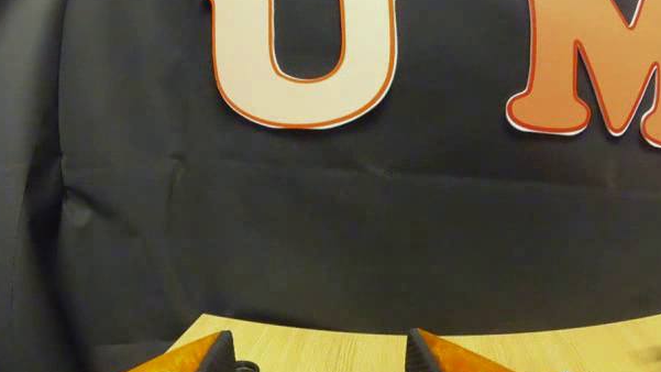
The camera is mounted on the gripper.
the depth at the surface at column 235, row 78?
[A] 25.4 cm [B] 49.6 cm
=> [B] 49.6 cm
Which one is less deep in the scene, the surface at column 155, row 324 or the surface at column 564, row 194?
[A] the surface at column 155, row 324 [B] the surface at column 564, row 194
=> [B] the surface at column 564, row 194
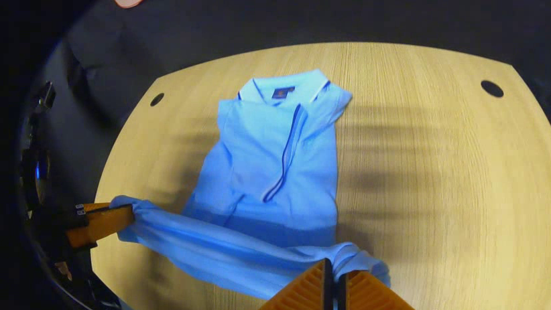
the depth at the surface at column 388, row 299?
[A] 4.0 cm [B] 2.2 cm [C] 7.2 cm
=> [C] 7.2 cm
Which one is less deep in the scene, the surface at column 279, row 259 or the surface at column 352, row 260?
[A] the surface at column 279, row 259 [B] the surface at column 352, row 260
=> [B] the surface at column 352, row 260
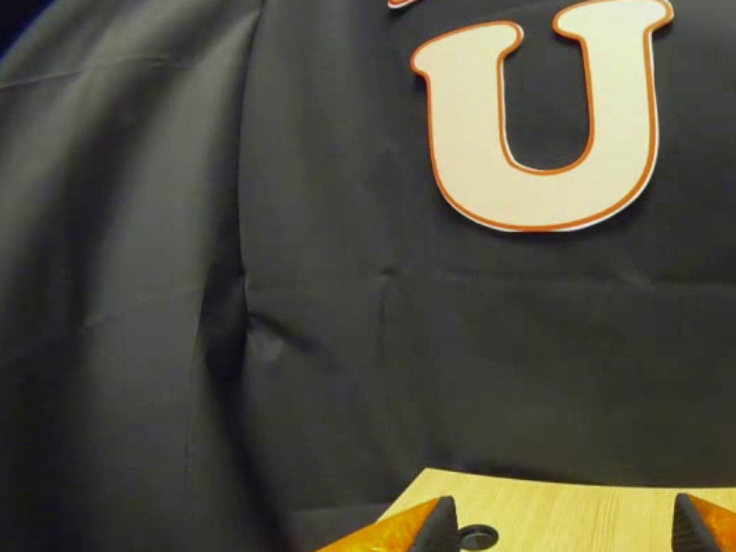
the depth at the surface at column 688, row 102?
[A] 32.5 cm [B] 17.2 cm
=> [A] 32.5 cm
